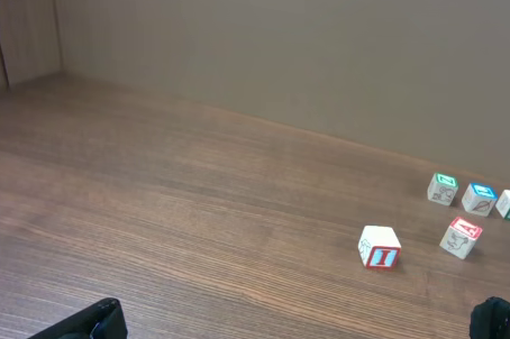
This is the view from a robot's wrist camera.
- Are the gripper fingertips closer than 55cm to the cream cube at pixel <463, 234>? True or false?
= True
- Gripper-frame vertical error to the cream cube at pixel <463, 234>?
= Down by 14.4cm
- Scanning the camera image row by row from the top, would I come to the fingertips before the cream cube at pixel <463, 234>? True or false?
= False
